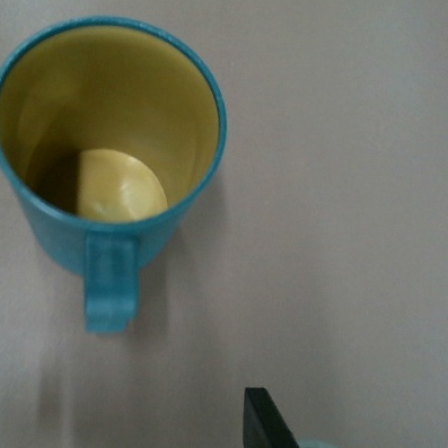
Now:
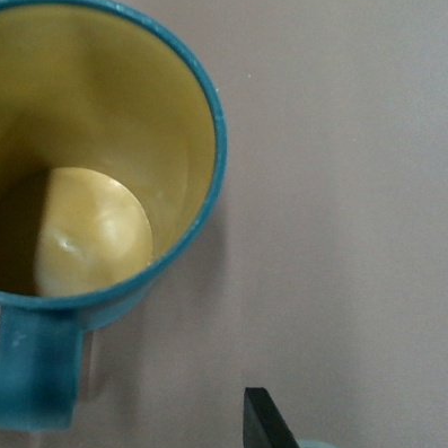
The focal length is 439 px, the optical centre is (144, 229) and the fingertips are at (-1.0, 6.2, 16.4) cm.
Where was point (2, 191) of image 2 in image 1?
[46, 170]
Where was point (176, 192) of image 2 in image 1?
[185, 165]
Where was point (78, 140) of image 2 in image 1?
[104, 125]
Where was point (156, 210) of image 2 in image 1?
[168, 179]
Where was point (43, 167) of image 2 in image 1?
[74, 151]
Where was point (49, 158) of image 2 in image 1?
[79, 143]
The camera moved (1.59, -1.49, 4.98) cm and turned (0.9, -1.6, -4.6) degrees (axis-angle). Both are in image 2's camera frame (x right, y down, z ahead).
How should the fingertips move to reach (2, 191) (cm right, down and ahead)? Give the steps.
Match in image 1: (46, 170)
Lens distortion: small
With the camera's turn undone = (46, 170) rotated by (-0.9, 1.6, 4.6) degrees = (64, 170)
Parallax in x = 64 - 2 = 62 px
Pixels from centre = 64 - 144 = -80 px
Depth = (focal length · move right - pixels from centre · move ahead) / parallax = (439 · 1.59 - (-80) · 4.98) / 62 = (698.01 - (-398.4)) / 62 = 1096.41 / 62 = 17.7 cm
Right of the camera = (x - centre x) · depth / focal length = (2 - 144) · 17.7 / 439 = -5.7 cm
Down from the camera = (y - centre y) · depth / focal length = (191 - 229) · 17.7 / 439 = -1.5 cm
Offset = (right, down, depth) - fingertips = (-5.7, -1.5, 17.7) - (-1.0, 6.2, 16.4) = (-4.7, -7.7, 1.3) cm
Is that point where the fingertips would close? no
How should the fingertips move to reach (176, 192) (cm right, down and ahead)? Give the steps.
Match in image 1: (185, 165)
Lens distortion: small
With the camera's turn undone = (185, 165) rotated by (-0.9, 1.6, 4.6) degrees = (202, 176)
Parallax in x = 202 - 176 = 26 px
Pixels from centre = 202 - 144 = 58 px
Depth = (focal length · move right - pixels from centre · move ahead) / parallax = (439 · 1.59 - 58 · 4.98) / 26 = (698.01 - 288.84) / 26 = 409.17 / 26 = 15.7 cm
Right of the camera = (x - centre x) · depth / focal length = (176 - 144) · 15.7 / 439 = 1.1 cm
Down from the camera = (y - centre y) · depth / focal length = (192 - 229) · 15.7 / 439 = -1.3 cm
Offset = (right, down, depth) - fingertips = (1.1, -1.3, 15.7) - (-1.0, 6.2, 16.4) = (2.1, -7.5, -0.7) cm
Is that point where the fingertips would close? no
